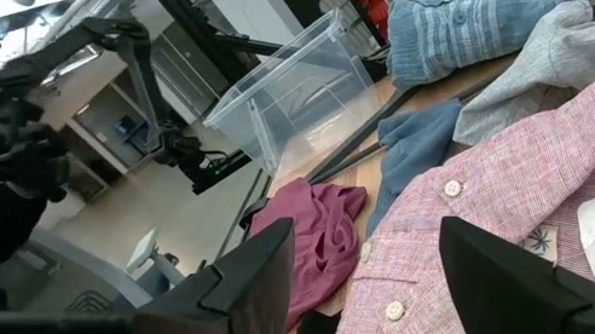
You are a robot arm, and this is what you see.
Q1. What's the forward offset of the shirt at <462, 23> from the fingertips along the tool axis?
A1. 0.395 meters

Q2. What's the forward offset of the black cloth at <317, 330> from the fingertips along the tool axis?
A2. 0.135 meters

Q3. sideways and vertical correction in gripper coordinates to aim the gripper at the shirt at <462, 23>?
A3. right by 0.147 meters; up by 0.052 meters

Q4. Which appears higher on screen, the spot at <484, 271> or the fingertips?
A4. the fingertips

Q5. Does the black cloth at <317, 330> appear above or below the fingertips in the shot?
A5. below

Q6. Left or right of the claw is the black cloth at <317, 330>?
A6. left

